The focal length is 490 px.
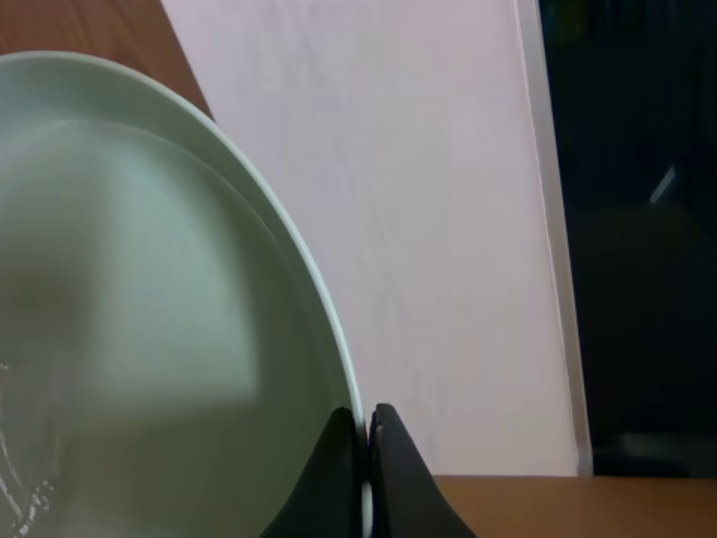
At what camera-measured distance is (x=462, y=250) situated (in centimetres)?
64.3

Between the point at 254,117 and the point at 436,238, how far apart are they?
272 mm

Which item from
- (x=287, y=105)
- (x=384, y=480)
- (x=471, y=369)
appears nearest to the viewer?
(x=384, y=480)

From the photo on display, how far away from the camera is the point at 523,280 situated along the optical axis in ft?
2.160

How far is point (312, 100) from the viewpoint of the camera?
543mm

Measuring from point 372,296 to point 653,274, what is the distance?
576mm

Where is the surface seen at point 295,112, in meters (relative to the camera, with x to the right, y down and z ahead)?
(-0.073, -0.179, 0.554)

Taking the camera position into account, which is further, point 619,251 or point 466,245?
point 619,251

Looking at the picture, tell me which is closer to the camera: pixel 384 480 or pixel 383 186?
pixel 384 480

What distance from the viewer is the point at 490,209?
1.981 feet

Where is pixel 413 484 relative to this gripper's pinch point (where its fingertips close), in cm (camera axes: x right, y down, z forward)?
(0.9, -0.6, -3.1)

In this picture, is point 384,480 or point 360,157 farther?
point 360,157

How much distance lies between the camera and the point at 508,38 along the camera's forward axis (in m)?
0.486

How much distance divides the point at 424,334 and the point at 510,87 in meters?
0.371

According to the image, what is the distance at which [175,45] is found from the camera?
529 millimetres

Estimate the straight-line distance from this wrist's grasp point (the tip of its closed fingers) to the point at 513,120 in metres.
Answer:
0.512

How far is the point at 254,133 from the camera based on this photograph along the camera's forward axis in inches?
22.72

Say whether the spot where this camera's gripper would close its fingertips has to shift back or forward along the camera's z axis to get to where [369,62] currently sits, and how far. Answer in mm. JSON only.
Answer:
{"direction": "forward", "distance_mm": 415}

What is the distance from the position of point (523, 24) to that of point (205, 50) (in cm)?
33.7

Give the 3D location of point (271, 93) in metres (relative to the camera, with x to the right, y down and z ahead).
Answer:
(-0.099, -0.198, 0.544)

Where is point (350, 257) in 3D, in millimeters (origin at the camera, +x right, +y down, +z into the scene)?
(-11, -15, 668)

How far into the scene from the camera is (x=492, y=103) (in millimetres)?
525

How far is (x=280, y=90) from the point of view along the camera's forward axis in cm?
54.1

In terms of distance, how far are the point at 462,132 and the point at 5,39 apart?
1.395ft

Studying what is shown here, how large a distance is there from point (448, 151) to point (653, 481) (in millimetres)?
678

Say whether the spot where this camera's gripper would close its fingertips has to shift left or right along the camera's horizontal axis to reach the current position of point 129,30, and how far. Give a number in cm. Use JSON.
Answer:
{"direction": "left", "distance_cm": 22.1}

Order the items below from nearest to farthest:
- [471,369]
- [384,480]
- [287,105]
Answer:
[384,480] < [287,105] < [471,369]
